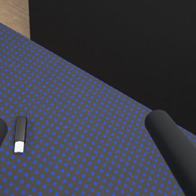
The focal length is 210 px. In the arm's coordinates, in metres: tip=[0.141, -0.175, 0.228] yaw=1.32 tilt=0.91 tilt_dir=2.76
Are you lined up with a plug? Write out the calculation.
Plug: at (20, 133)
Spot straight below the gripper: (50, 182)
Gap right in the picture: about -0.048 m
Gap up in the picture: about 0.069 m
Picture right, in the arm's axes = (cos(yaw), sin(yaw)) = (cos(1.32), sin(1.32)) = (0.248, 0.969)
Picture up, in the arm's axes = (-sin(yaw), cos(yaw)) = (-0.969, 0.248)
Move = gap right * picture right + gap up * picture up = -0.048 * (0.248, 0.969) + 0.069 * (-0.969, 0.248) = (-0.079, -0.029) m
Goal = tip + move = (0.141, -0.175) + (-0.079, -0.029) = (0.062, -0.204) m
Length of the move = sqrt((-0.079)^2 + (-0.029)^2) = 0.084 m
Lined up (within 0.02 m)? 0.084 >= 0.02, so no
